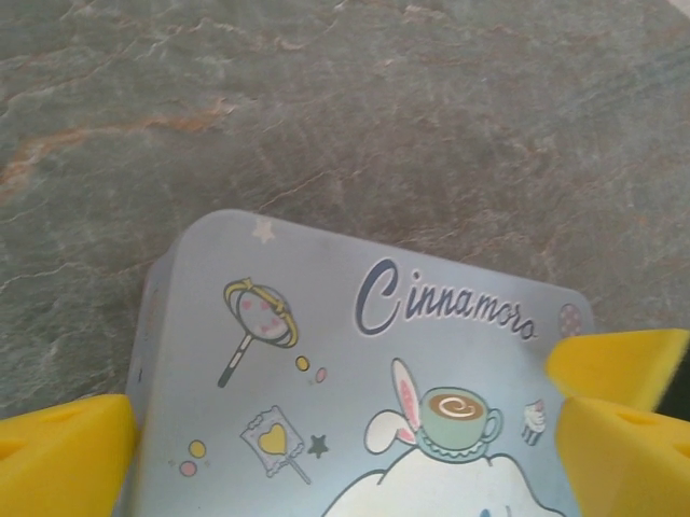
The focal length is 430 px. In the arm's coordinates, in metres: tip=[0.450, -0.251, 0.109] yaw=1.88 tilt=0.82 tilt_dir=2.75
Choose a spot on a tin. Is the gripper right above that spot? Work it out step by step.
Tin: pixel (357, 397)
Going straight down, the gripper lands at: (307, 404)
Error right in the picture: about 0.016 m
Error up in the picture: about 0.000 m
Picture right, in the arm's axes = (cos(yaw), sin(yaw)) = (cos(1.88), sin(1.88)) = (-0.304, 0.953)
Picture up, in the arm's axes = (-sin(yaw), cos(yaw)) = (-0.953, -0.304)
Move = error right * picture right + error up * picture up = 0.016 * (-0.304, 0.953) + 0.000 * (-0.953, -0.304) = (-0.005, 0.015) m
Goal = tip + move = (0.450, -0.251) + (-0.005, 0.015) = (0.445, -0.236) m
Length of the move = sqrt((-0.005)^2 + 0.015^2) = 0.016 m
Lined up (within 0.02 m)? 0.016 < 0.02, so yes
